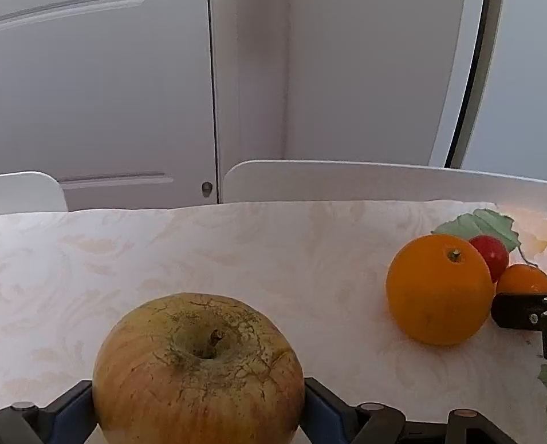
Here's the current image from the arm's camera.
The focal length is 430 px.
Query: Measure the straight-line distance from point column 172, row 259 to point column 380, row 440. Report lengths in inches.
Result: 7.1
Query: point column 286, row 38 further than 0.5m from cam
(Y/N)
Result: Y.
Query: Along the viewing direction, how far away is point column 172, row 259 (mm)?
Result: 242
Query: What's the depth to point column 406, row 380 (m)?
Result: 0.194
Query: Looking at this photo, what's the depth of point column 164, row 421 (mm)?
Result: 105
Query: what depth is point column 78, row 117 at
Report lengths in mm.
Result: 1118
